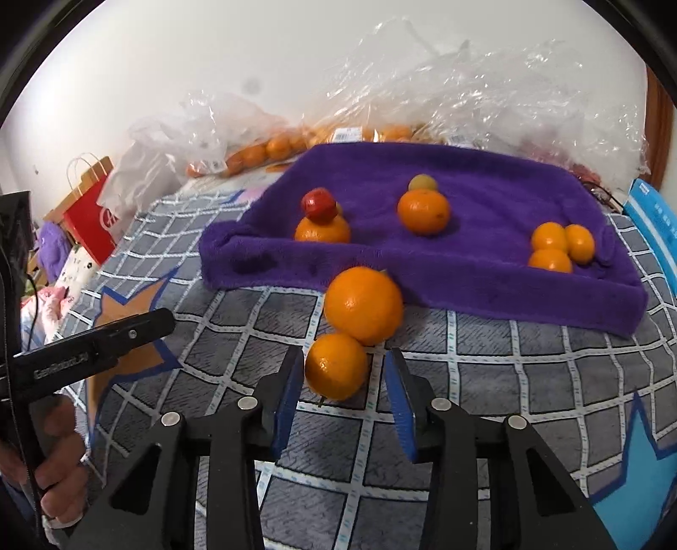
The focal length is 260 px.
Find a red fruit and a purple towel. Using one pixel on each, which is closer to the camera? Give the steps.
Red fruit: pixel (318, 205), depth ≈ 16.0 cm
Purple towel: pixel (473, 268), depth ≈ 13.0 cm
Comparison: 13.0 < 16.0
Answer: purple towel
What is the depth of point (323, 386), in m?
0.11
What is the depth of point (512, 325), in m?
0.14
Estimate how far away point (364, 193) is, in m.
0.25
